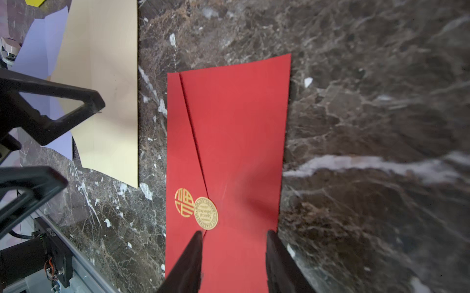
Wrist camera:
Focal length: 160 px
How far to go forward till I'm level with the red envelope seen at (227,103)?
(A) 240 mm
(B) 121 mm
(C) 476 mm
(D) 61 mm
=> D
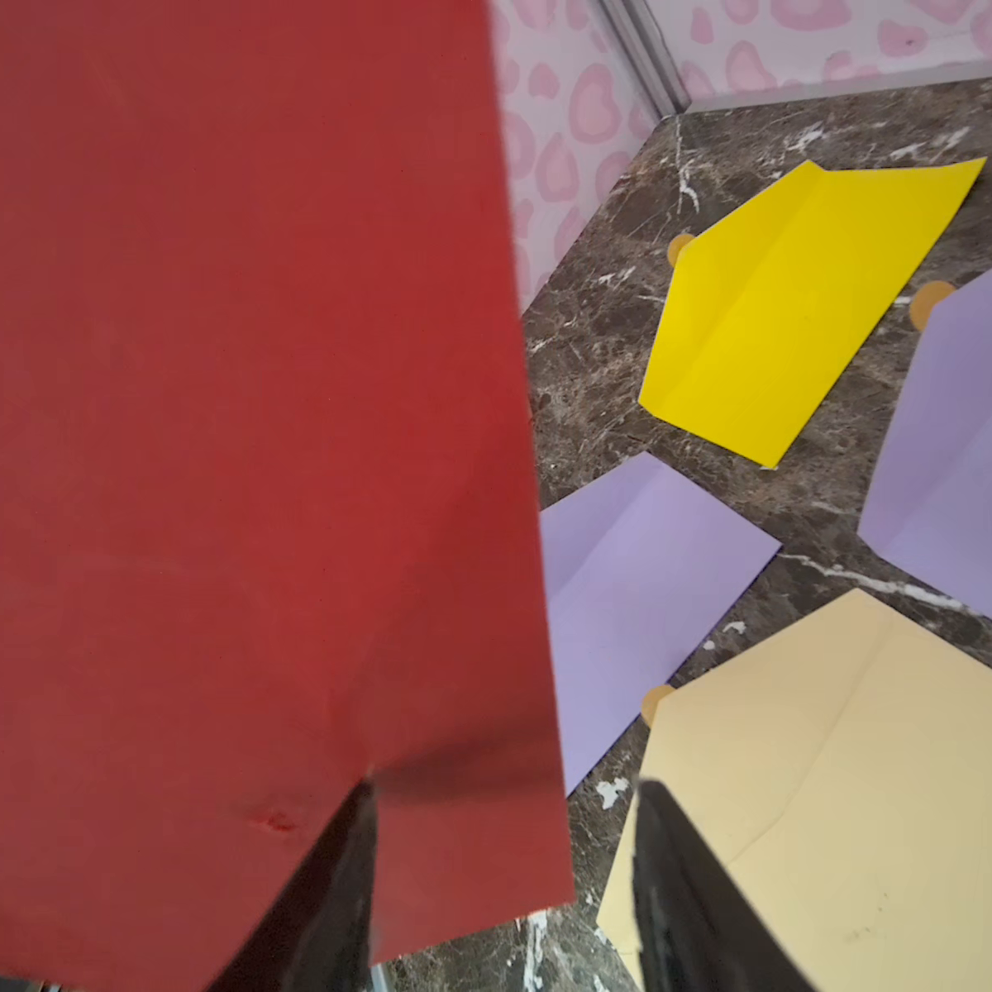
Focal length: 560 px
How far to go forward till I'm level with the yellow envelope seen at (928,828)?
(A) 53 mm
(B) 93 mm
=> B
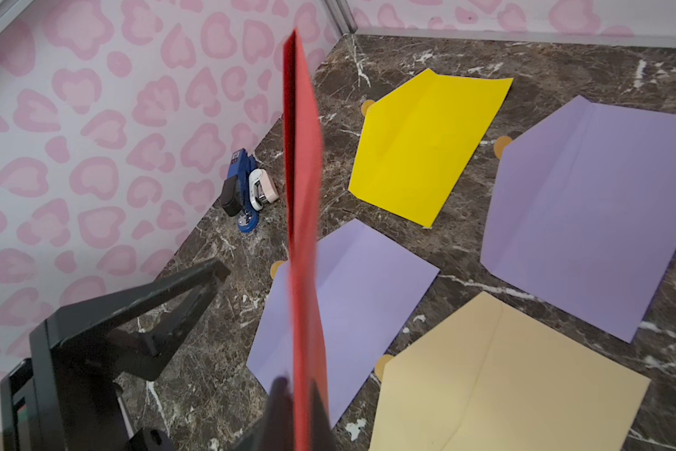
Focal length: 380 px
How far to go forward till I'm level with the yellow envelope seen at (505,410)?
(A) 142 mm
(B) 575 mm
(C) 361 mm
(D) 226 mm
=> A
